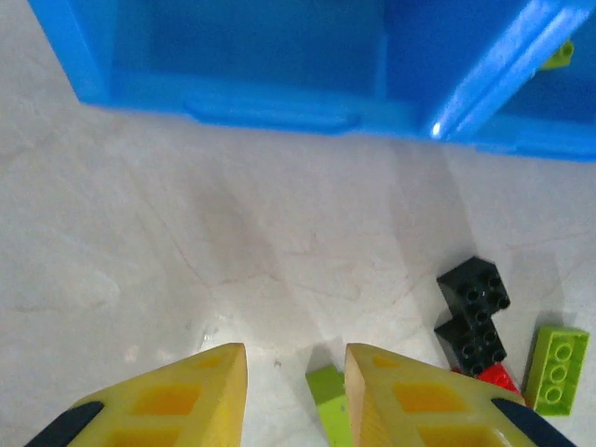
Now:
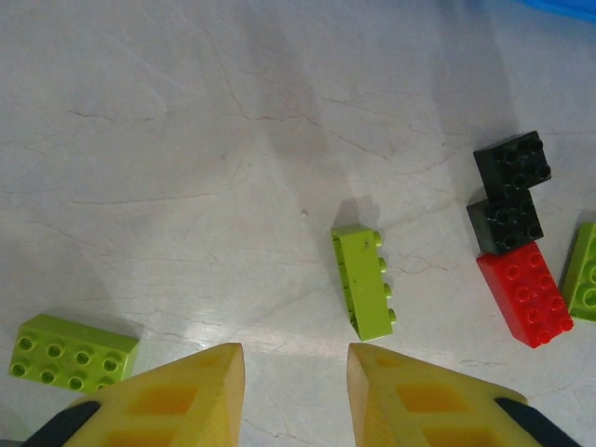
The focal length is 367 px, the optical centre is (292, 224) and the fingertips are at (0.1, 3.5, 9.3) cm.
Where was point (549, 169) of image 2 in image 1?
[509, 299]
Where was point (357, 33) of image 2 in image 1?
[310, 183]
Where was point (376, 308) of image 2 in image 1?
out of view
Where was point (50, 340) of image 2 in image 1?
out of view
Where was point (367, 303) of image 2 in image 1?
out of view
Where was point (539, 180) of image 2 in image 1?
[500, 310]
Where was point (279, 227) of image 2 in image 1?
[254, 381]
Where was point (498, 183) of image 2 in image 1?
[462, 308]
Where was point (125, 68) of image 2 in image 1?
[66, 255]
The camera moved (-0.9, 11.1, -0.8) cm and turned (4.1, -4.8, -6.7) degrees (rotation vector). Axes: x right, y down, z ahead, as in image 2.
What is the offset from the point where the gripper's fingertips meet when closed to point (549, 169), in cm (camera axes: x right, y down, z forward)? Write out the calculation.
Match in image 1: (509, 299)
Lens distortion: small
Corrected for the turn = (509, 299) rotated by (-4.1, 4.8, 6.7) degrees = (545, 361)
Parallax in y = 361 - 169 = 192 px
Pixels from centre = 361 - 224 = 137 px
Depth = (focal length * move down - pixels from centre * move ahead) / parallax = (367 * 11.1 - 137 * (-0.8)) / 192 = (4073.7 - (-109.6)) / 192 = 4183.3 / 192 = 21.8 cm
Right of the camera: about 15.5 cm
Down from the camera: about -3.3 cm
From the fingertips = (right, down, depth) - fingertips = (15.5, -3.3, 21.8) - (0.1, 3.5, 9.3) = (15.4, -6.8, 12.5) cm
Would the fingertips close on that exact spot? no
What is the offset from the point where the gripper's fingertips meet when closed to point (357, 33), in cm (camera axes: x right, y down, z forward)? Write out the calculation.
Match in image 1: (310, 183)
Lens distortion: small
Corrected for the turn = (310, 183) rotated by (-4.1, 4.8, 6.7) degrees = (344, 213)
Parallax in y = 213 - 33 = 180 px
Pixels from centre = 213 - 224 = -11 px
Depth = (focal length * move down - pixels from centre * move ahead) / parallax = (367 * 11.1 - (-11) * (-0.8)) / 180 = (4073.7 - 8.8) / 180 = 4064.9 / 180 = 22.6 cm
Right of the camera = (x - centre x) * depth / focal length = (357 - 292) * 22.6 / 367 = 4.0 cm
Down from the camera = (y - centre y) * depth / focal length = (33 - 224) * 22.6 / 367 = -11.8 cm
From the fingertips = (right, down, depth) - fingertips = (4.0, -11.8, 22.6) - (0.1, 3.5, 9.3) = (3.9, -15.3, 13.3) cm
Would the fingertips close on that exact spot? no
